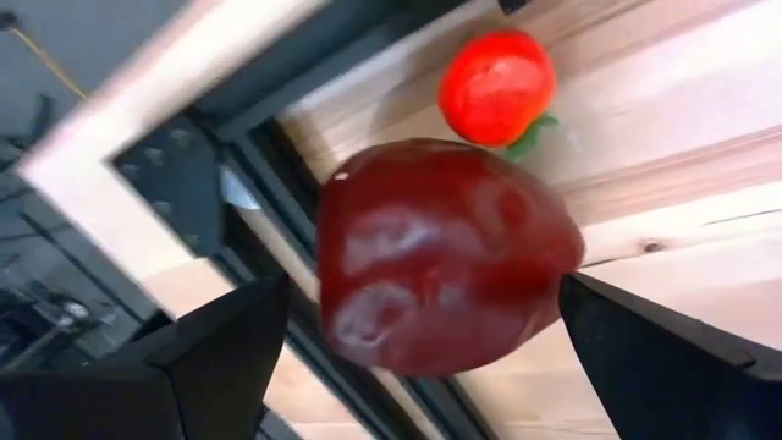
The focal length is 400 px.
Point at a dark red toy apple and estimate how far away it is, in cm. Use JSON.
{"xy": [442, 275], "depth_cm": 10.2}
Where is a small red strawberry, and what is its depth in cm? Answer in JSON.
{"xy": [496, 84], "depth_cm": 10.8}
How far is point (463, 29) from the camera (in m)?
0.12
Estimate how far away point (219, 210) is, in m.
0.18
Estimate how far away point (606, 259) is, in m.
0.16
